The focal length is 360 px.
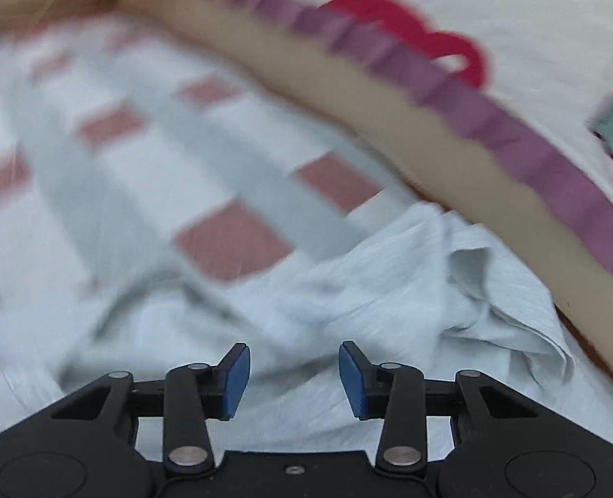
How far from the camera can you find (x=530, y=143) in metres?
0.246

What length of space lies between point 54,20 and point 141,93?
0.491 metres

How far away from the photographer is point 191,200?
0.303m

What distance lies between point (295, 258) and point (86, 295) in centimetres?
16.4

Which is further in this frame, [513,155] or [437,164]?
[437,164]

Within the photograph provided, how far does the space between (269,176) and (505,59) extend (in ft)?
0.784

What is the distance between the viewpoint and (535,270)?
0.962ft

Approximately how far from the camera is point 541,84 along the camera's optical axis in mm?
216

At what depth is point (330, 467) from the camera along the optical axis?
54 millimetres

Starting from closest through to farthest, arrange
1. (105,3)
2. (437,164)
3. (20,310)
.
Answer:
(20,310) → (437,164) → (105,3)

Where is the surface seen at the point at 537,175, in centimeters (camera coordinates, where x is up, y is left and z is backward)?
(6.4, -19.1, -25.3)

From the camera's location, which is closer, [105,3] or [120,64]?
[120,64]

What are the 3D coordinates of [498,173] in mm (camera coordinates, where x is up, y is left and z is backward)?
(68, -168, -282)

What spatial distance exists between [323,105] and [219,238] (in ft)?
0.678

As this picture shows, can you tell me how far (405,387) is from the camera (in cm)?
8.3

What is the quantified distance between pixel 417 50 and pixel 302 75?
0.494 ft

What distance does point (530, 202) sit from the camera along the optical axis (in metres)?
0.271

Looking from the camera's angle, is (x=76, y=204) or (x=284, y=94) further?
(x=284, y=94)

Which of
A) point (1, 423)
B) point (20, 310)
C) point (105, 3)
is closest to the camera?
point (1, 423)

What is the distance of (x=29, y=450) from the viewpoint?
0.044 metres

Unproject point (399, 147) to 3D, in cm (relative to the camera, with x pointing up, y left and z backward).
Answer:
(10.2, -9.3, -34.7)

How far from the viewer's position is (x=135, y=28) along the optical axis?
0.535 meters

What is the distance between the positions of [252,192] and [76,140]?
207mm
